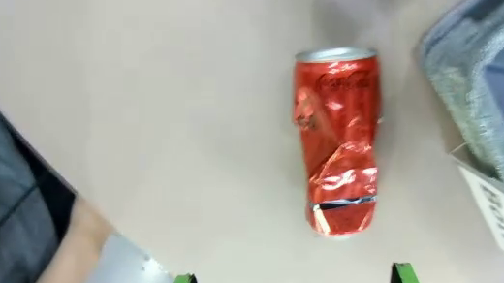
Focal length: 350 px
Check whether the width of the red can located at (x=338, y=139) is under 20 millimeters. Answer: no
